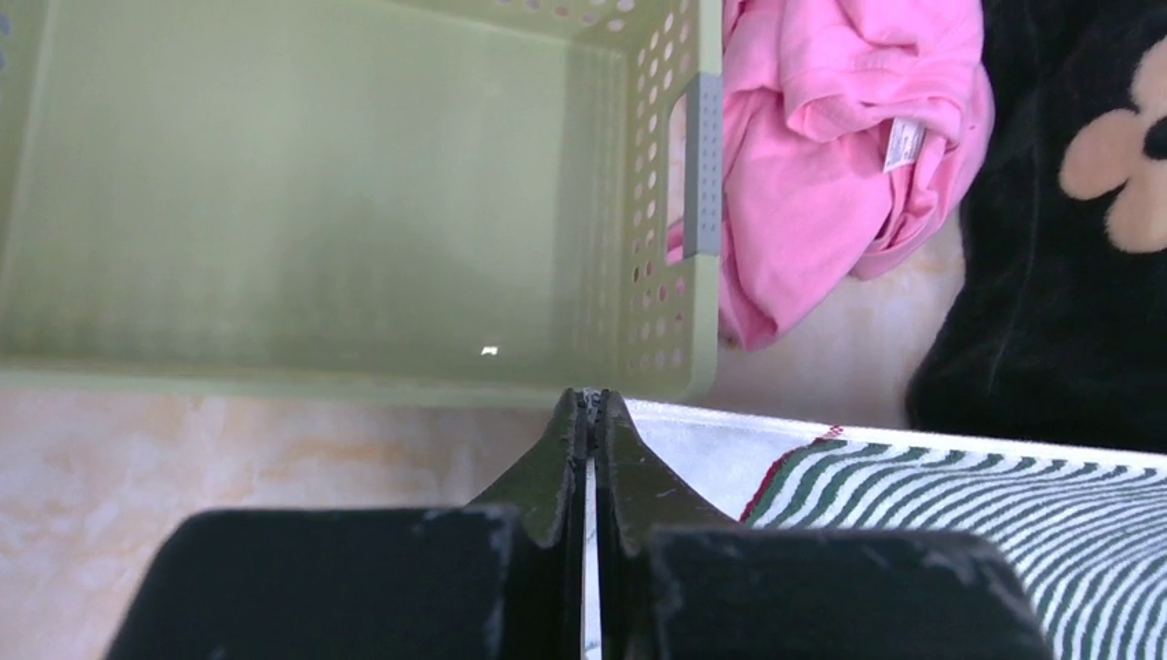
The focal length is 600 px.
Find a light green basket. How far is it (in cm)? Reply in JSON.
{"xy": [333, 195], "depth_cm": 28.2}
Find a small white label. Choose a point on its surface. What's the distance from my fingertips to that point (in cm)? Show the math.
Where the fingertips would meet: at (593, 407), depth ≈ 14.9 cm
Small white label: at (906, 140), depth ≈ 31.1 cm
Forward = object depth - fingertip depth = 31.1 - 14.9 = 16.2 cm
Right of the fingertips ≈ 16.5 cm
Down from the fingertips ≈ -11.9 cm
Straight-line distance = √(forward² + right² + down²) = √(16.2² + 16.5² + (-11.9)²) = 26.0 cm
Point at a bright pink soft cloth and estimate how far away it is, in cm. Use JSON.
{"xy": [840, 65], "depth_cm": 29.6}
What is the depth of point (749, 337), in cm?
32.3
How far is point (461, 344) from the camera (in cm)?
29.0
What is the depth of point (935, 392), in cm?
35.3
